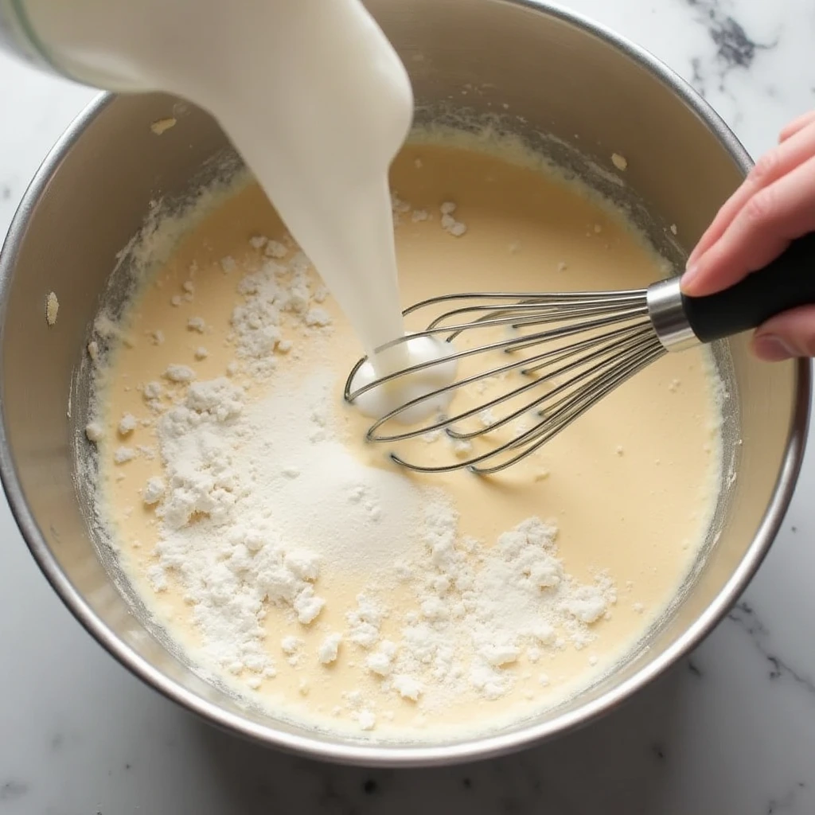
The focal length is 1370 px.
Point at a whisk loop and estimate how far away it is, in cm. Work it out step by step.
Location: (543, 372)
Endpoints: (367, 434), (648, 318)
Size in the image = √((648 - 367)² + (434 - 318)²) = 304 px
True size ≈ 10.5 cm
Distance = focal length × true size / size in the image = 1370 × 10.5 / 304 = 47.3 cm
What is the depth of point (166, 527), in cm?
48.7
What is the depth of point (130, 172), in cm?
49.9
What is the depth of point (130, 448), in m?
0.499
